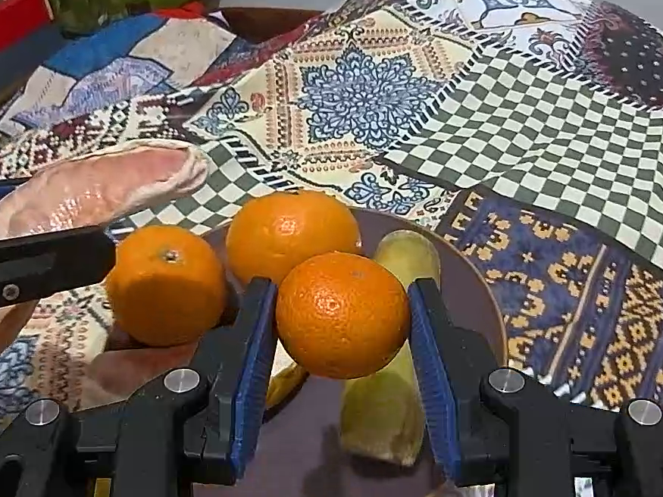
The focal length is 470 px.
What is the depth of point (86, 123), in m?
0.374
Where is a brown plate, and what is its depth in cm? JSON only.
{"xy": [303, 492], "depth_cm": 15.8}
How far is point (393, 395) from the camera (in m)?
0.160
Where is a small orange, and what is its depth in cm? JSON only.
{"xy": [341, 307], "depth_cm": 10.5}
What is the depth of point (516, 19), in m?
0.454
